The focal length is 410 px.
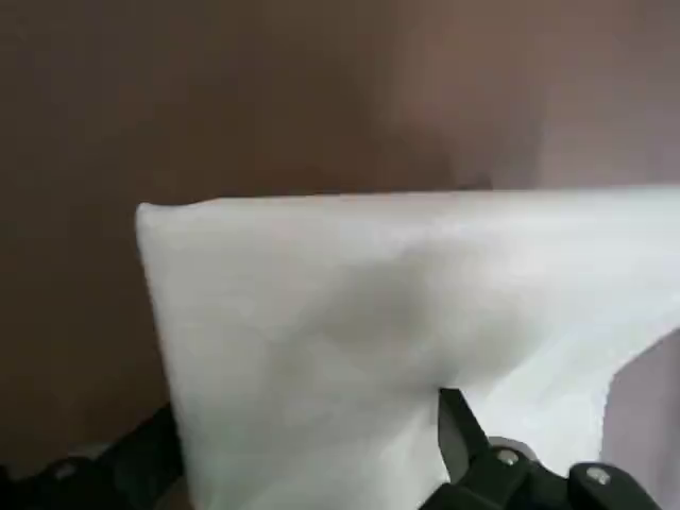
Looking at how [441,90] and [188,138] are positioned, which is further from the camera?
[441,90]

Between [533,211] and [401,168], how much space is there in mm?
56

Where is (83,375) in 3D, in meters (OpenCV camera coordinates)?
(-0.072, 0.032, 0.114)

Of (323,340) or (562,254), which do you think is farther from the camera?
(562,254)

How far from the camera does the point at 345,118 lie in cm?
15.0

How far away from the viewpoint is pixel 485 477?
89 mm

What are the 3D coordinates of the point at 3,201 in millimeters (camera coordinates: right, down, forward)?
(-81, -14, 98)

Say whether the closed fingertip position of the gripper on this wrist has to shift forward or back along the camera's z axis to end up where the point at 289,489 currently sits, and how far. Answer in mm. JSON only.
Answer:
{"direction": "back", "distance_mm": 19}

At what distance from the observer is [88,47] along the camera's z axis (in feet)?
0.340

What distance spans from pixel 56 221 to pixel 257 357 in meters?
0.063

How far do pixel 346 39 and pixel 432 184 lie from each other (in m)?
0.069

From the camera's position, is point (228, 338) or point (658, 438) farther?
point (658, 438)

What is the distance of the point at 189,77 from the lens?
0.118 metres

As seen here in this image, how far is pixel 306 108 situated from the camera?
14.1cm

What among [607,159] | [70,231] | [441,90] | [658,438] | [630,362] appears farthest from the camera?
[658,438]

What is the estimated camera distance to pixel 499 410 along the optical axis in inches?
6.95

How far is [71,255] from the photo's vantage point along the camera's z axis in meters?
0.108

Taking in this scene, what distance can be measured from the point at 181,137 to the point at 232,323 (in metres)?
0.056

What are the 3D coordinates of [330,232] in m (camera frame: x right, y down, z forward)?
(-0.003, -0.008, 0.114)

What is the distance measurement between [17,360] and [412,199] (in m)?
0.111

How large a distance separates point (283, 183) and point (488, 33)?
0.125 metres

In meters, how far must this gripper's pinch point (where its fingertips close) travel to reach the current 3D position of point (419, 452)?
0.044

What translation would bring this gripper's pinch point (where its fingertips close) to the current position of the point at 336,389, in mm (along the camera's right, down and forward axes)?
(6, -9, -23)

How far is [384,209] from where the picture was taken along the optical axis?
0.118 metres

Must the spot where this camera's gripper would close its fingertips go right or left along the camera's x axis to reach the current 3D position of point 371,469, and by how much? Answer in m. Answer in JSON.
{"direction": "right", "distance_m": 0.019}

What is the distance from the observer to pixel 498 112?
0.199m

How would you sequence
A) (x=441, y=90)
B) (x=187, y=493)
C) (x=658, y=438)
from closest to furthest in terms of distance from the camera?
(x=187, y=493), (x=441, y=90), (x=658, y=438)
